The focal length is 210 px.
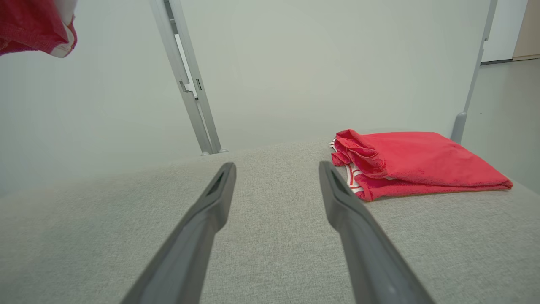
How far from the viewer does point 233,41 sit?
63.7cm

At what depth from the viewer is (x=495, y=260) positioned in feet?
0.612

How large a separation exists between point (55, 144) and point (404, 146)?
1.090 m

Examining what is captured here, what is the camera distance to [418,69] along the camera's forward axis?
0.709 m

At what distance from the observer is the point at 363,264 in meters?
0.061

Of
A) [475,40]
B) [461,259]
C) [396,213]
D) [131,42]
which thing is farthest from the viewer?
[475,40]

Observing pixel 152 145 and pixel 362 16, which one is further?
pixel 152 145

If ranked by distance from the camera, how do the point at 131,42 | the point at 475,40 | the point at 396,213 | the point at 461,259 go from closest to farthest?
1. the point at 461,259
2. the point at 396,213
3. the point at 131,42
4. the point at 475,40

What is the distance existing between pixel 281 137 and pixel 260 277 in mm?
612

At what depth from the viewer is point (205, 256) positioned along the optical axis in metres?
0.070

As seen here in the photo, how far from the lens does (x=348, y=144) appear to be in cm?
34.0

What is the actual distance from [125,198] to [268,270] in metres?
0.292

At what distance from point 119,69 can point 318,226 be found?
2.480 ft

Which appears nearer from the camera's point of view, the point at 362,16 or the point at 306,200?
the point at 306,200

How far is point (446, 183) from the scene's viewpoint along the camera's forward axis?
0.882ft

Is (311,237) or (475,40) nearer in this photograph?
(311,237)

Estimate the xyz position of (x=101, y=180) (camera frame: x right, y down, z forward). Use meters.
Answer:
(-0.360, 0.065, 0.439)

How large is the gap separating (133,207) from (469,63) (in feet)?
3.545

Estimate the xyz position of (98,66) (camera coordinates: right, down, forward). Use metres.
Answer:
(-0.543, -0.267, 0.643)

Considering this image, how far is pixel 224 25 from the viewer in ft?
2.024

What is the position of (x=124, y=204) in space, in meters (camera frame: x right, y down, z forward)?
(-0.238, 0.090, 0.338)

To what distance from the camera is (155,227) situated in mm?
280

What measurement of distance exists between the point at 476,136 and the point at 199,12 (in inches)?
49.21
